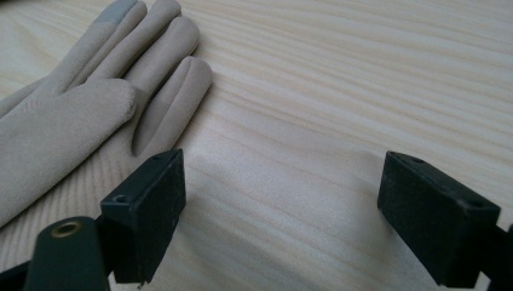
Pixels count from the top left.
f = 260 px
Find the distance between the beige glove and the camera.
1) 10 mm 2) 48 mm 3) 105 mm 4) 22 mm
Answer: 3
